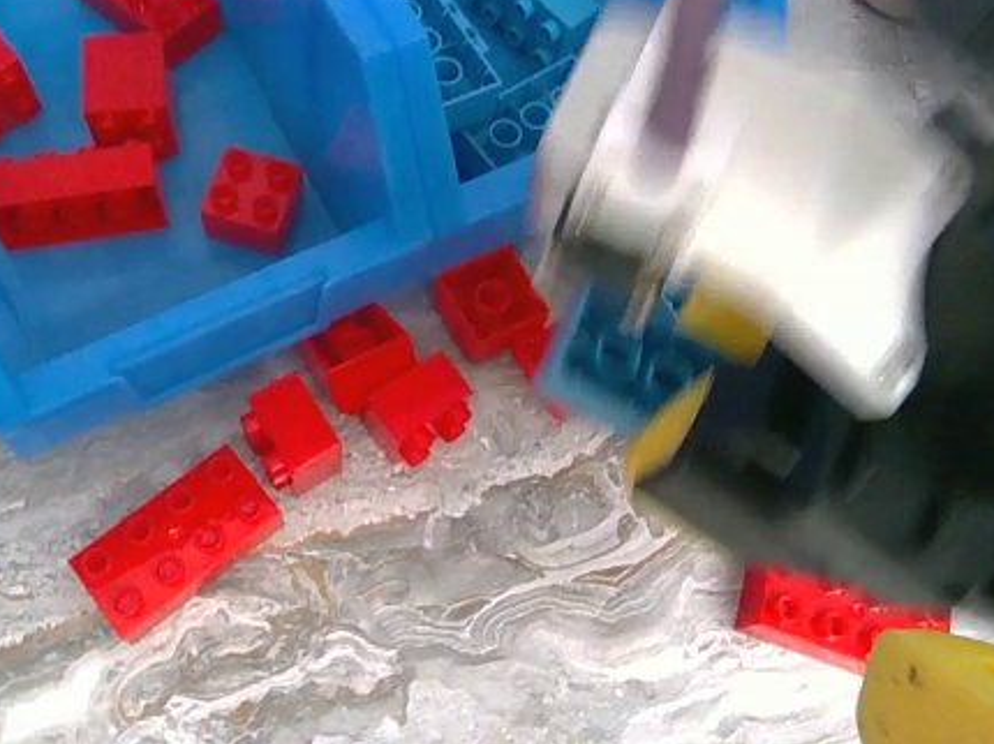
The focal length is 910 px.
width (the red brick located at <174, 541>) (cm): 3.4
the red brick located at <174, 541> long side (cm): 6.4
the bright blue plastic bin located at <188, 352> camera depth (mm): 294
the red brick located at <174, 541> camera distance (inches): 11.6
